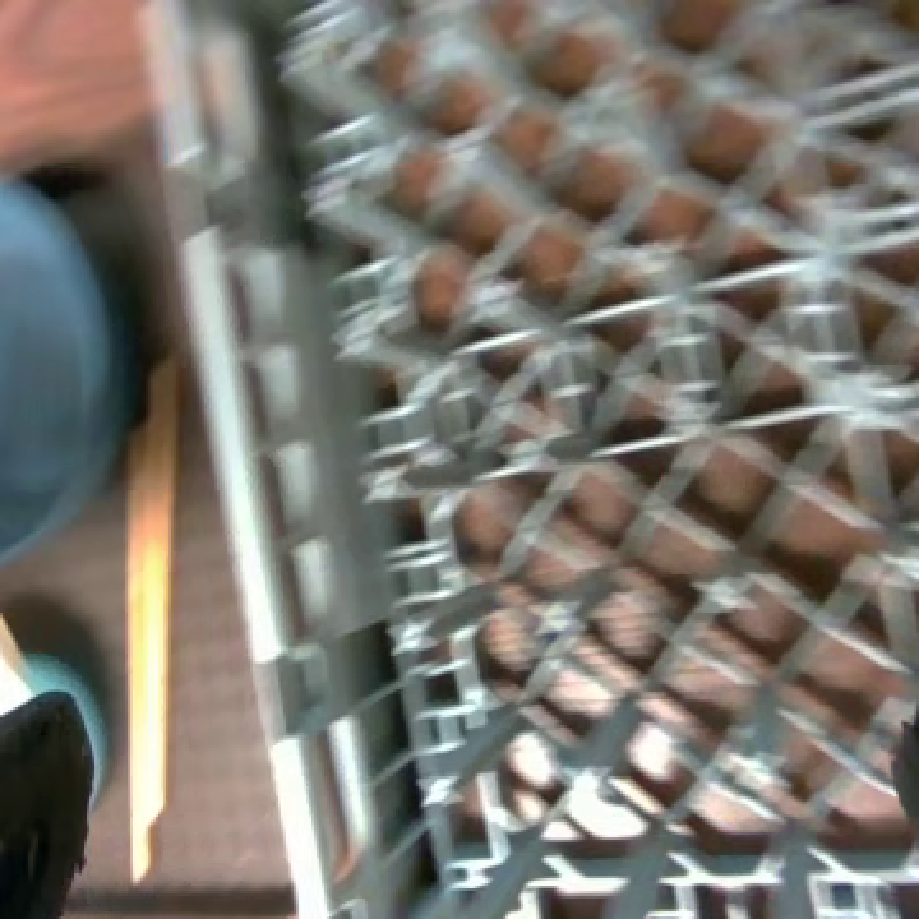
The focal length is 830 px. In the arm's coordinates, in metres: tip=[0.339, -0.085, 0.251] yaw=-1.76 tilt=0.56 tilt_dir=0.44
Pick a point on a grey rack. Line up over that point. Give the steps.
Grey rack: at (749, 317)
Going straight down, the gripper lands at: (704, 550)
Error right in the picture ~ 0.017 m
Error up in the picture ~ 0.092 m
Picture right, in the arm's axes = (cos(yaw), sin(yaw)) = (cos(-1.76), sin(-1.76)) = (-0.188, -0.982)
Picture up, in the arm's axes = (-sin(yaw), cos(yaw)) = (0.982, -0.188)
Move = error right * picture right + error up * picture up = 0.017 * (-0.188, -0.982) + 0.092 * (0.982, -0.188) = (0.087, -0.034) m
Goal = tip + move = (0.339, -0.085) + (0.087, -0.034) = (0.426, -0.119) m
Length of the move = sqrt(0.087**2 + (-0.034)**2) = 0.093 m
Lined up before the move (within 0.02 m)? 0.093 >= 0.02, so no
